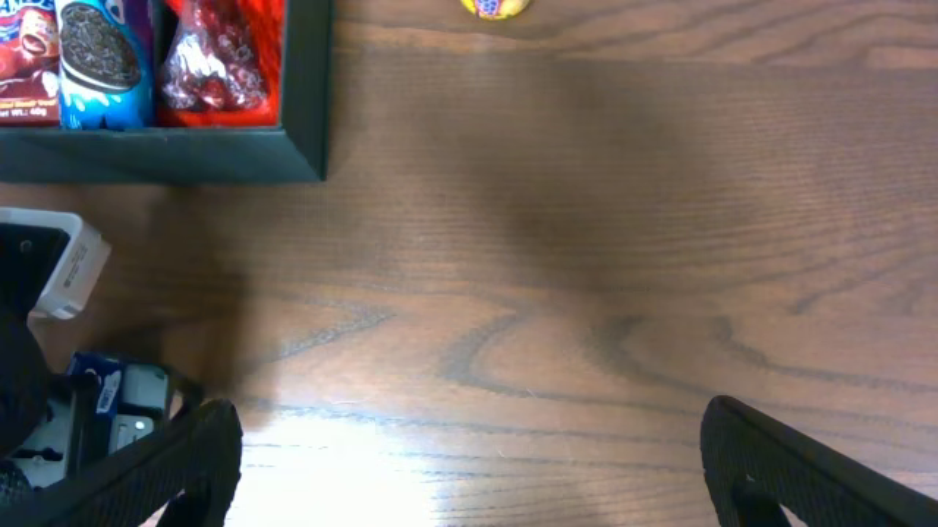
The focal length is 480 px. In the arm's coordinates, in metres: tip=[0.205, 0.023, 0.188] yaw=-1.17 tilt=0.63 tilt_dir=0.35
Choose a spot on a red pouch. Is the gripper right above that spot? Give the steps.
Red pouch: at (242, 21)
Where the gripper would land: (452, 384)
Error right in the image ~ -0.130 m
Error up in the image ~ 0.214 m
Image right, in the arm's axes = (cos(yaw), sin(yaw)) = (cos(-1.17), sin(-1.17)) = (0.390, -0.921)
Image up, in the arm's axes = (-sin(yaw), cos(yaw)) = (0.921, 0.390)
Move = error right * image right + error up * image up = -0.130 * (0.390, -0.921) + 0.214 * (0.921, 0.390) = (0.146, 0.203) m
Target = tip + move = (0.205, 0.023) + (0.146, 0.203) = (0.351, 0.226) m
Length of the move = sqrt(0.146**2 + 0.203**2) = 0.250 m
Lined up (within 0.02 m)? 0.250 >= 0.02, so no
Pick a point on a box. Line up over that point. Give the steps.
Box: at (274, 154)
Where the gripper would land: (452, 384)
Error right in the image ~ -0.100 m
Error up in the image ~ 0.124 m
Image right, in the arm's axes = (cos(yaw), sin(yaw)) = (cos(-1.17), sin(-1.17)) = (0.390, -0.921)
Image up, in the arm's axes = (-sin(yaw), cos(yaw)) = (0.921, 0.390)
Move = error right * image right + error up * image up = -0.100 * (0.390, -0.921) + 0.124 * (0.921, 0.390) = (0.075, 0.140) m
Target = tip + move = (0.205, 0.023) + (0.075, 0.140) = (0.280, 0.163) m
Length of the move = sqrt(0.075**2 + 0.140**2) = 0.159 m
Lined up before the move (within 0.02 m)? 0.159 >= 0.02, so no
